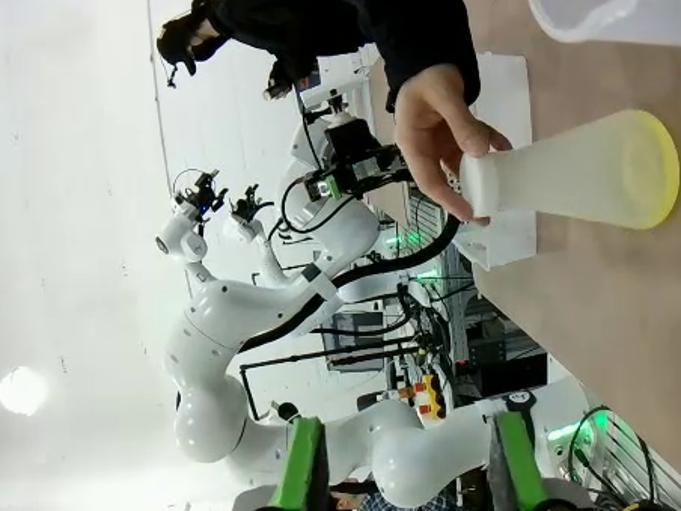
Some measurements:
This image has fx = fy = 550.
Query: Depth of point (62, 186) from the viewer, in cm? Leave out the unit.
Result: 431
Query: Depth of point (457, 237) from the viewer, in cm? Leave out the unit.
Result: 86
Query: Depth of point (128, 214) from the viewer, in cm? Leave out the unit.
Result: 445
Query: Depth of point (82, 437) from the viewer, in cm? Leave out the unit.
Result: 490
